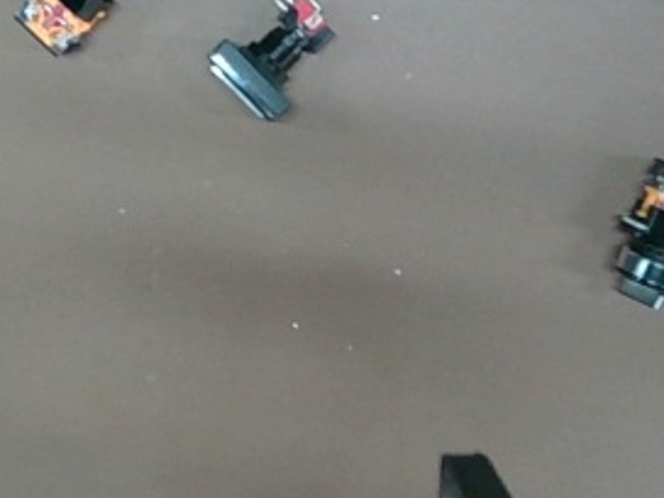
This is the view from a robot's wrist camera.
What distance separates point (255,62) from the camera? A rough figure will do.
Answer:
about 0.50 m
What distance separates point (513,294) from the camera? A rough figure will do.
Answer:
about 0.56 m
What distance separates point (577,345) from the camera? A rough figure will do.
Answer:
about 0.57 m
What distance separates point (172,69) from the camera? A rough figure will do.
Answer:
about 0.52 m
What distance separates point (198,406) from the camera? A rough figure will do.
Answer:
about 0.58 m
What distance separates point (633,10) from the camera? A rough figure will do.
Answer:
about 0.52 m
